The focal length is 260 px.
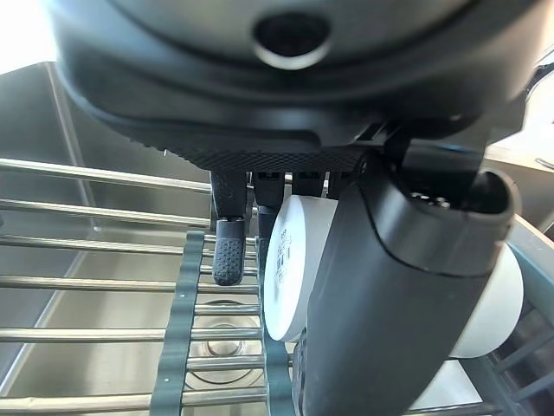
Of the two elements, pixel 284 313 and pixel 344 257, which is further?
pixel 284 313

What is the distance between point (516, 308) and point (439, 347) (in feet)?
0.247

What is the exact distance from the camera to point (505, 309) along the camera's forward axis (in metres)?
0.107

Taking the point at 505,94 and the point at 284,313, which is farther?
the point at 284,313

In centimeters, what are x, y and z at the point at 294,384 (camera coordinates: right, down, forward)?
(0.2, 7.1, 11.2)

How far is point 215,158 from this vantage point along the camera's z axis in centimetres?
8.7

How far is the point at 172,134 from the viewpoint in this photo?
0.060 meters

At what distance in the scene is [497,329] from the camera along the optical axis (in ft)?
0.352

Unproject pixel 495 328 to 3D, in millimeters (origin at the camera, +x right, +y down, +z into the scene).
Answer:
(85, 45, 107)

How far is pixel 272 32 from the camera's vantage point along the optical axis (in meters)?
0.043

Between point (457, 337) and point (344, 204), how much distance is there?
41 mm

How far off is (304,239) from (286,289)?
2.5 cm

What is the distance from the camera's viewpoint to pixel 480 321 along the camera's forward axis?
4.15 inches

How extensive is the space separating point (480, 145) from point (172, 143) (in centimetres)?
6.9

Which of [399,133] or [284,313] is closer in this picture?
[399,133]

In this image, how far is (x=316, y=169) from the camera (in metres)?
0.090

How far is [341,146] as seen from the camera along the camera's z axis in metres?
0.073

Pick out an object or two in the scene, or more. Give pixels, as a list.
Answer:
- cup (291, 269)
